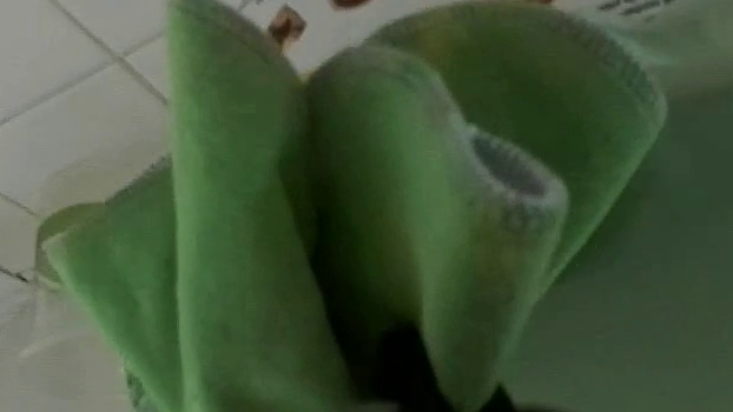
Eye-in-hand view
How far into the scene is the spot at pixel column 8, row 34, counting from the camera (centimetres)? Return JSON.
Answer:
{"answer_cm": 36.6}
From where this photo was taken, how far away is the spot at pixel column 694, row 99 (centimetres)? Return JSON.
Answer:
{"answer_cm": 18.7}
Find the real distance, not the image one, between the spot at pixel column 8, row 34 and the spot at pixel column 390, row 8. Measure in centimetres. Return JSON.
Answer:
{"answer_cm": 19.5}
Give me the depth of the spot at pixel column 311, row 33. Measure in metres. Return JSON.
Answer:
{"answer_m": 0.269}
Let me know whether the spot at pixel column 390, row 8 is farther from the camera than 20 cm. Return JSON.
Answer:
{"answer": true}
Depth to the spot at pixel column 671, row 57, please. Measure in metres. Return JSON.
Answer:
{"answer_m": 0.190}
